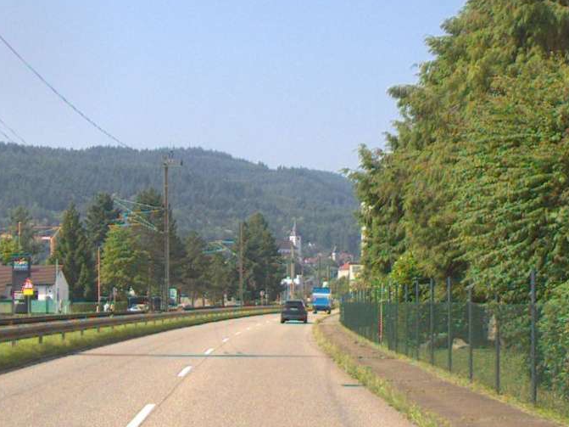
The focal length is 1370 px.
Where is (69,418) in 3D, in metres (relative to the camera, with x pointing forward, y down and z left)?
(17.32, 2.49, 2.75)

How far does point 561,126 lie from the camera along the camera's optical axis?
2046 cm

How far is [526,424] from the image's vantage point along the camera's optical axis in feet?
53.2

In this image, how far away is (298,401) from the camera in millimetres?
20793

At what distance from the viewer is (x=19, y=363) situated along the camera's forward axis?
2992cm

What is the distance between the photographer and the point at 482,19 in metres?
30.0

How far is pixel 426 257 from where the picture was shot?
36011 mm

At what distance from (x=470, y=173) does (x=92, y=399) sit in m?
6.77

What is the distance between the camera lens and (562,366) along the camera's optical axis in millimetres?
18900

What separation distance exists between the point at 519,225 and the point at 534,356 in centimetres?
240

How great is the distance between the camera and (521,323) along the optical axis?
69.2ft

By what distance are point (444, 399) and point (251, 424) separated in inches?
170

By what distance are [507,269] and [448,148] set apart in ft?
15.7

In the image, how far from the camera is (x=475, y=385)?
22.9 m

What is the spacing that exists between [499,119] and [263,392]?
19.1 feet

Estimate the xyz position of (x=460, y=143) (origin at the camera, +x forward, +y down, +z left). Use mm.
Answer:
(25713, -1218, -3271)

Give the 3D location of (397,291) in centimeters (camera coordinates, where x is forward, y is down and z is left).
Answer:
(4281, 233, -352)
